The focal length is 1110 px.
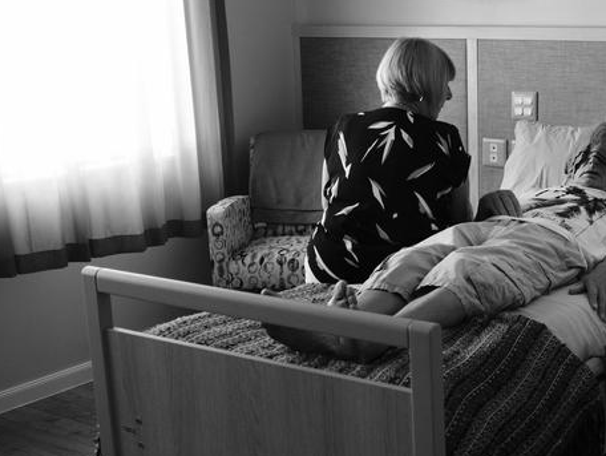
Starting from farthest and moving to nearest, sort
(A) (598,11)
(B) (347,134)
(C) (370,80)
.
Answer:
1. (C) (370,80)
2. (A) (598,11)
3. (B) (347,134)

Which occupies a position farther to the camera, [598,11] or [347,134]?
[598,11]

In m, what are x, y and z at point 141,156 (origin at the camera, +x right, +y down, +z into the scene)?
(-0.59, -0.26, 4.07)

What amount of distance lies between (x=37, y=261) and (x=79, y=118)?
52cm

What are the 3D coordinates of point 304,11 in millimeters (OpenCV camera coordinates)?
(9, -914, 4703)

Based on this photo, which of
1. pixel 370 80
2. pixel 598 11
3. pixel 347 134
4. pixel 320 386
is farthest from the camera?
pixel 370 80

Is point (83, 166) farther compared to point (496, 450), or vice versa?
point (83, 166)

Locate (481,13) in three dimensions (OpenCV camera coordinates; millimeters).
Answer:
(662, -792, 4103)

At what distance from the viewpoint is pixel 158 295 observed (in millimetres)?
2427

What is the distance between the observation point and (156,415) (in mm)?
2524

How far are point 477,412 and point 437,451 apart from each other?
222mm

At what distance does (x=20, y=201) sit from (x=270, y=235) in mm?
1029

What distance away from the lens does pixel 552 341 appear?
8.36 ft

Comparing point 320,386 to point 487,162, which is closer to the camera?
point 320,386

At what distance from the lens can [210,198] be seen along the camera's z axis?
4378 millimetres

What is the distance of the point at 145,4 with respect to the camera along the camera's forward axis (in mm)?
4058

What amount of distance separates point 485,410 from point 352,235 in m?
0.75

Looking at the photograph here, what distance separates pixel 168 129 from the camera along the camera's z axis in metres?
4.20

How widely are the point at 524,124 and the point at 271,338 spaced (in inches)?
66.3

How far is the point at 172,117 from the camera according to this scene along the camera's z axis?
13.7ft

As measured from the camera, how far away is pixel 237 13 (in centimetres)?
450

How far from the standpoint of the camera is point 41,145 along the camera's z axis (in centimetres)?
375

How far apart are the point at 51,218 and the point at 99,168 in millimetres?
295
